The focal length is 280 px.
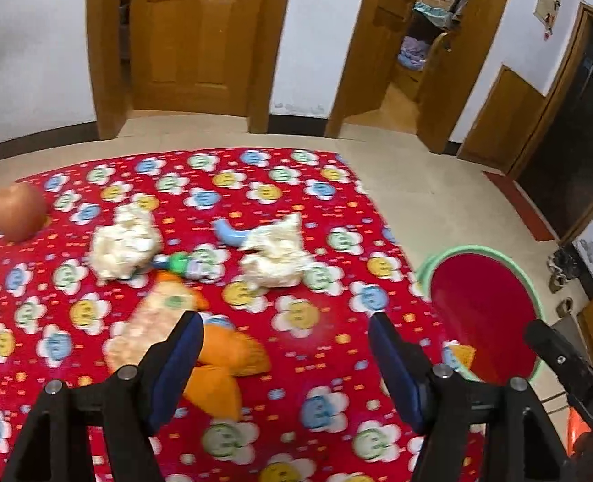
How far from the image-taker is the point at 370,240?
31.3cm

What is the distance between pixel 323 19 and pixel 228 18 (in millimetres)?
513

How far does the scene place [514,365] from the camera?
31.5cm

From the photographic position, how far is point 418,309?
261 millimetres

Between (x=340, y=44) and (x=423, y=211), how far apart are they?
959 millimetres

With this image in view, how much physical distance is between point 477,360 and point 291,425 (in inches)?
17.51

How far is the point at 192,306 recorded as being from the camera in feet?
0.665

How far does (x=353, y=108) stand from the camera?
189.5 cm

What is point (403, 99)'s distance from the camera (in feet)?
8.738

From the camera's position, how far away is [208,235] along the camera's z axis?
273mm

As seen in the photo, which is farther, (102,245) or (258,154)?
(258,154)

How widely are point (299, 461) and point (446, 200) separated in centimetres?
161.6

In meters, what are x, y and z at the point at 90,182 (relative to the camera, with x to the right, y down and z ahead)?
(-0.267, -0.077, 0.290)

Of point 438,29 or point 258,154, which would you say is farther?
point 438,29

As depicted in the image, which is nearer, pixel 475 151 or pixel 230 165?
pixel 230 165

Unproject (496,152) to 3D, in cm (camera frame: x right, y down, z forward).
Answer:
(174.7, -77.0, 191.2)

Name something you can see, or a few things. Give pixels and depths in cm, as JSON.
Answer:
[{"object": "orange wrapper", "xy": [219, 369], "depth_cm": 17.5}, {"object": "red flowered tablecloth", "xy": [329, 452], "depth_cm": 16.2}]

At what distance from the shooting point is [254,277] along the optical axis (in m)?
0.226
